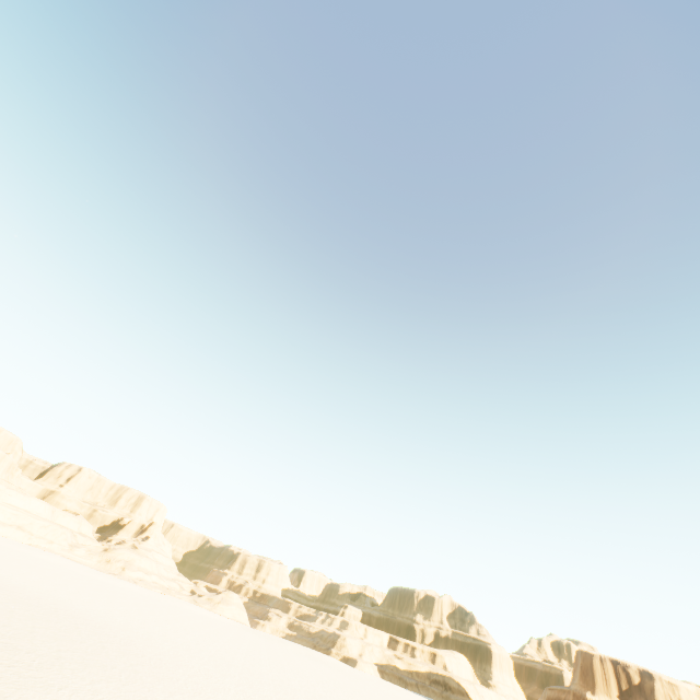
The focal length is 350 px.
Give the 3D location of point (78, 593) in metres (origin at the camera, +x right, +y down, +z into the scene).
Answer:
(-26.69, 23.90, 34.38)

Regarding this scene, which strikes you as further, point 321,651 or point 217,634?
point 321,651

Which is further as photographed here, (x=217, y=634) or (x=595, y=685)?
(x=595, y=685)

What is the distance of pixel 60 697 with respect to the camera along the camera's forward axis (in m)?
10.9

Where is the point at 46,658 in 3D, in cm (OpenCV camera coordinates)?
(-1190, 1211, 1372)

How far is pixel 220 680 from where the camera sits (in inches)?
826

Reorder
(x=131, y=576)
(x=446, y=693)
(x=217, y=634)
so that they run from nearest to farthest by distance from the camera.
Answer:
(x=217, y=634), (x=446, y=693), (x=131, y=576)

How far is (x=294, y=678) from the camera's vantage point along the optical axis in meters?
32.9

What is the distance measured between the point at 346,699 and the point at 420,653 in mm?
61349

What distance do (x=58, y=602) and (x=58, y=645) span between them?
47.2 ft

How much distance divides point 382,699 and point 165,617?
28276mm

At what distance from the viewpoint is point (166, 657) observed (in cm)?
2159

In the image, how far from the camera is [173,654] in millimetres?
23219

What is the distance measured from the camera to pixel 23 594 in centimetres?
2411

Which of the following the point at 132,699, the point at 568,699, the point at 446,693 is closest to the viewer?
the point at 132,699

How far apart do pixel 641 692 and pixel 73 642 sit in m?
84.2

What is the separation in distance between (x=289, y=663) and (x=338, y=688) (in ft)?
29.4

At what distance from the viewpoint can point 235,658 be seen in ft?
102

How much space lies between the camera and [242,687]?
70.3ft

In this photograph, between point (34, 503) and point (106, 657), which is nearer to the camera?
point (106, 657)

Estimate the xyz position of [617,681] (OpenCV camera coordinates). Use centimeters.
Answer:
(4510, 5599, 5903)

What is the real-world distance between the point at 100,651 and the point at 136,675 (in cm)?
323

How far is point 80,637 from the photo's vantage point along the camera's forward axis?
18.8 metres
